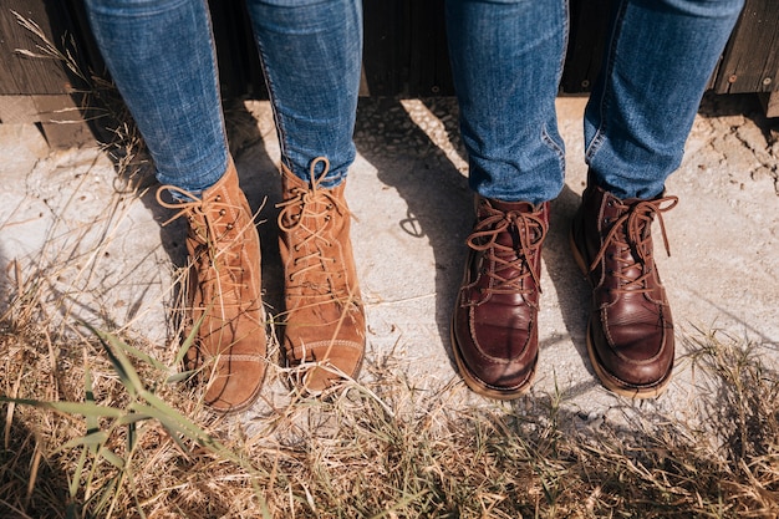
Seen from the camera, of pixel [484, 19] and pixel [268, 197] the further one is pixel [268, 197].
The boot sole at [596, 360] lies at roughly 1.31 m from the camera.
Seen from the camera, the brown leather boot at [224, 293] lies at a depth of 1.33 m.
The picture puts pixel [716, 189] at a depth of 1.56 m.
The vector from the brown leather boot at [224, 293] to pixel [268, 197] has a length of 0.26 m.
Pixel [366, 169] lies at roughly 1.62 m from the camera.
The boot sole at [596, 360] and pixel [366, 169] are 0.49 m apart.
